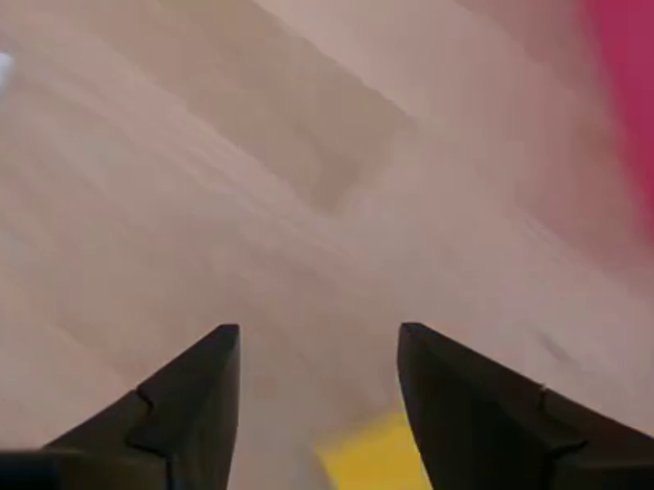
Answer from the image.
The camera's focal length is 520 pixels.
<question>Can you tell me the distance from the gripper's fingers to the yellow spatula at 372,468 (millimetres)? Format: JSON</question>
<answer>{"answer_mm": 106}</answer>
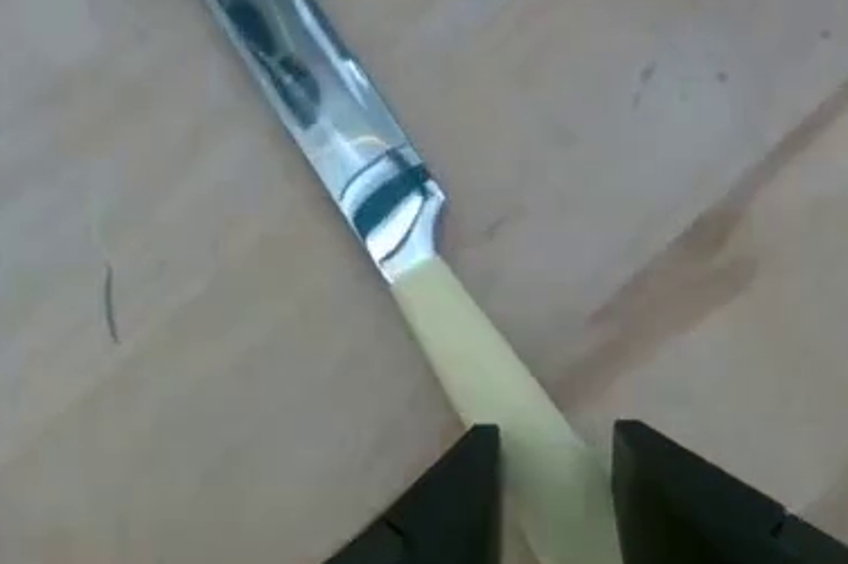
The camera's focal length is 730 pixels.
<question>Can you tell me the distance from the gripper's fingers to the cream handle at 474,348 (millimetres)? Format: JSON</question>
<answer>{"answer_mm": 19}</answer>
